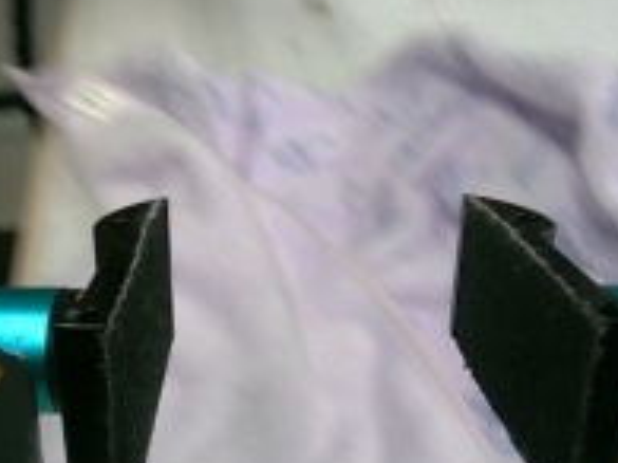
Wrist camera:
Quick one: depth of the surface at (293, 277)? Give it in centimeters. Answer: 28.3
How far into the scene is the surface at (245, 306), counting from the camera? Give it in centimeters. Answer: 27.2
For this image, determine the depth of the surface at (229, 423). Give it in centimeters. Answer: 23.4
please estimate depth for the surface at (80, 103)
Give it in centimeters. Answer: 34.6
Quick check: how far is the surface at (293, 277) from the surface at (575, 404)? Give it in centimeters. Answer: 21.0
